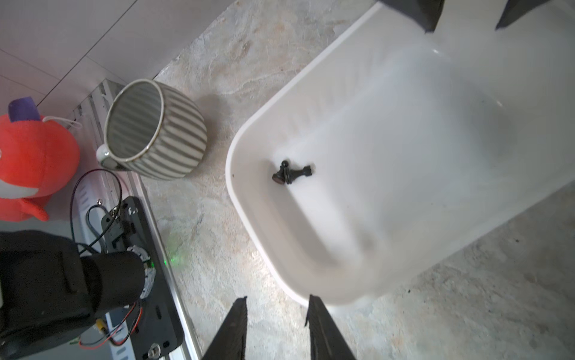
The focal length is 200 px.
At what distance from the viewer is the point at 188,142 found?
8.83 inches

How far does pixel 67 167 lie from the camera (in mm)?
301

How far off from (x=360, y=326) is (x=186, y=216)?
0.23 metres

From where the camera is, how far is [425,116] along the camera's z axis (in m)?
0.19

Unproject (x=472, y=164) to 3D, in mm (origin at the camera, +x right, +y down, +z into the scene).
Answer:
(172, -25, 177)

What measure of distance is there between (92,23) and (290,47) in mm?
289

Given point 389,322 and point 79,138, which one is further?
point 79,138

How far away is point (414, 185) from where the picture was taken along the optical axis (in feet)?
0.62

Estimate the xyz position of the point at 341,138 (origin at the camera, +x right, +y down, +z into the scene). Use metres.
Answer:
(0.068, -0.055, 0.214)

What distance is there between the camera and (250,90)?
0.26 m

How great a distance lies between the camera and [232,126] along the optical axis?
263 millimetres

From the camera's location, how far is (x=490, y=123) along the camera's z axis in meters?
0.18

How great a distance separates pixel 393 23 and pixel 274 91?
0.426ft

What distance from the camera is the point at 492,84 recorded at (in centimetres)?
18.0

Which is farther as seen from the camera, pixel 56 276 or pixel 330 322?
pixel 56 276

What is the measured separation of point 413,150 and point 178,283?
0.30 metres

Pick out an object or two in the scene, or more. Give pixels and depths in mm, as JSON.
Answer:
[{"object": "white tub", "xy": [246, 199], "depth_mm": 183}]

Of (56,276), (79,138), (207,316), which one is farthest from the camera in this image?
(79,138)
